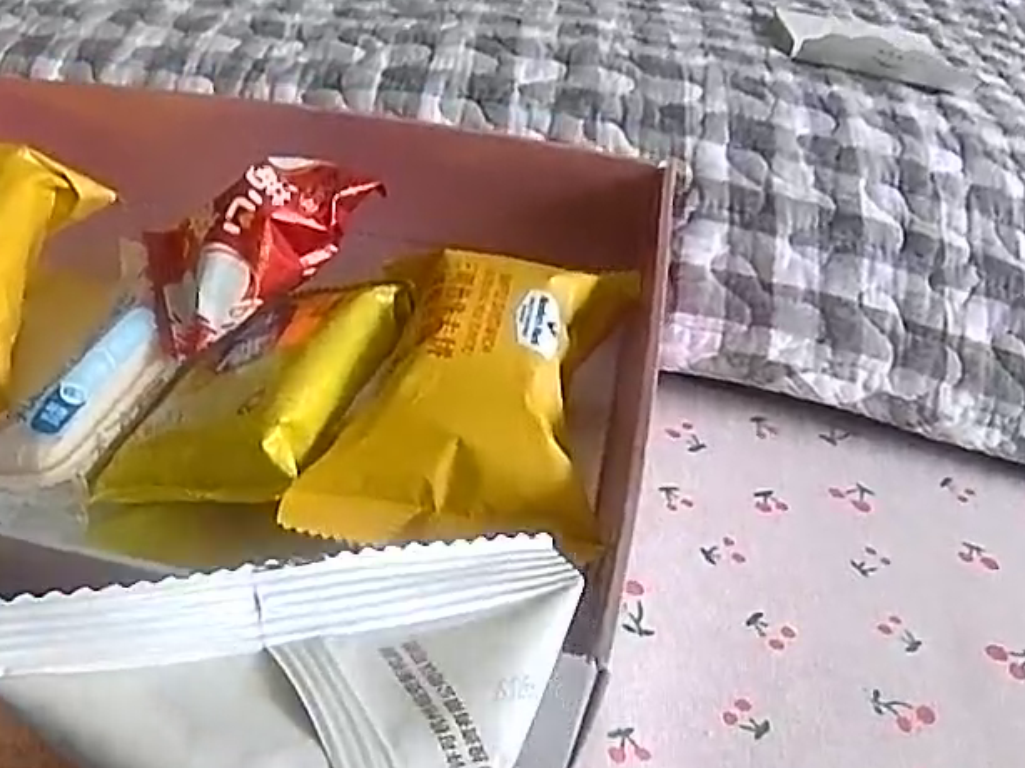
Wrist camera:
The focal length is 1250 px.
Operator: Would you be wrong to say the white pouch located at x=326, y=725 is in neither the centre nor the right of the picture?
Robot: no
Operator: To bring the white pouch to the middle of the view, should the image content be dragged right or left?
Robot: right
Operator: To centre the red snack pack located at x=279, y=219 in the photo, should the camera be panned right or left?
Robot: left
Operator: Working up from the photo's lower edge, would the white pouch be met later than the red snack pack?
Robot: no
